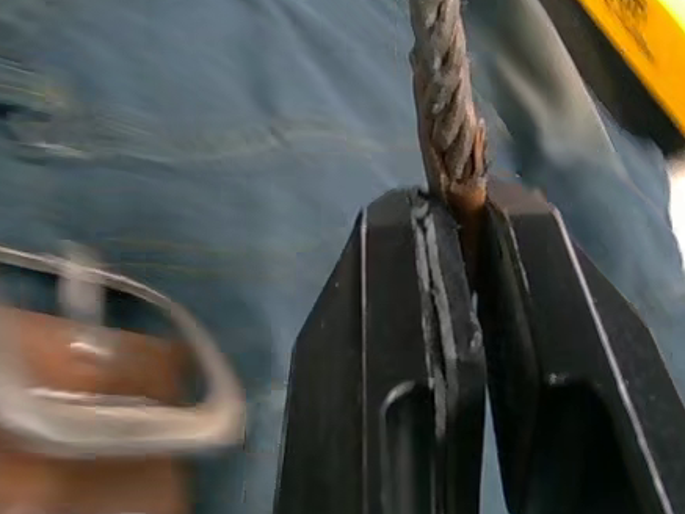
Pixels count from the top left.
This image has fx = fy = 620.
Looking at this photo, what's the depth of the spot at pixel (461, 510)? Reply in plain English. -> The spot at pixel (461, 510) lies at roughly 6.9 centimetres from the camera.
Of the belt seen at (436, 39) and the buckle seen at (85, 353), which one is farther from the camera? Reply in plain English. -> Of the pair the buckle seen at (85, 353) and the belt seen at (436, 39), the one farther out is the buckle.
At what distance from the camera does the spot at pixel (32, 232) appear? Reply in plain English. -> Looking through the camera, the spot at pixel (32, 232) is about 13.3 centimetres away.
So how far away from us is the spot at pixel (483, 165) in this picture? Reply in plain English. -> From the lens, the spot at pixel (483, 165) is about 8.0 centimetres away.
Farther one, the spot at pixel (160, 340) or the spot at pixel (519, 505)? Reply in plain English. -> Depth comparison of the spot at pixel (160, 340) and the spot at pixel (519, 505): the farther is the spot at pixel (160, 340).
